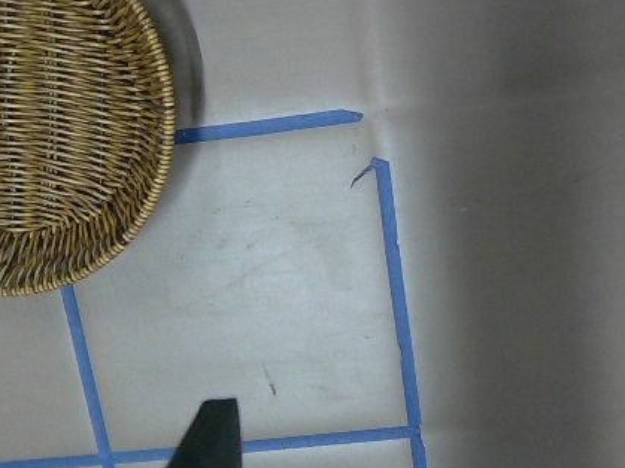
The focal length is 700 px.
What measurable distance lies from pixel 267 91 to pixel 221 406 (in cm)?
35.1

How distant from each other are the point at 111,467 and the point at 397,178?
0.318 meters

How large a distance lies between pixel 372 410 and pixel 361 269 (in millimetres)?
111

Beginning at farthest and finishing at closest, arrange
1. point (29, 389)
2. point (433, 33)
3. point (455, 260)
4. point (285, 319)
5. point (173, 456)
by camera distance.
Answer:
point (29, 389)
point (285, 319)
point (455, 260)
point (433, 33)
point (173, 456)

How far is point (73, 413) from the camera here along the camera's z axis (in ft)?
1.832

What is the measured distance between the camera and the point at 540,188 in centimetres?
45.6

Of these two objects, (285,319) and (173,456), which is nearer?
(173,456)

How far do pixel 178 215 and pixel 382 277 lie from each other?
14.9 centimetres

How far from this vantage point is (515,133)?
0.448 metres

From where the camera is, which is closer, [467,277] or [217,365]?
[467,277]

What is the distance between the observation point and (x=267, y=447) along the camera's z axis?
0.544 metres

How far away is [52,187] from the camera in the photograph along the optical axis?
1.637 feet

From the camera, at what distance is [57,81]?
479 millimetres

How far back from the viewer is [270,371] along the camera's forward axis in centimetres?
52.5

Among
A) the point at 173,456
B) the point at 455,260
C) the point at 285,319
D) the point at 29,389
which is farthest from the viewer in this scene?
the point at 29,389

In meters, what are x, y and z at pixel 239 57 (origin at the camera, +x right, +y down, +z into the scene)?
(-0.048, -0.117, 0.461)

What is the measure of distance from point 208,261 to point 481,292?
0.637ft

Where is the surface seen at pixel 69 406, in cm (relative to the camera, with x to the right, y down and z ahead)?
(-18.2, 12.9, 55.7)

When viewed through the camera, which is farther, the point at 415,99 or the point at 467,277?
the point at 467,277

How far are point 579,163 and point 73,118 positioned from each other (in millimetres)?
340

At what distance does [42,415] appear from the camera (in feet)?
1.846

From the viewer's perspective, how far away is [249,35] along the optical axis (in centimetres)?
45.6

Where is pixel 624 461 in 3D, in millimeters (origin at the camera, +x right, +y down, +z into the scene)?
(231, 169, 506)
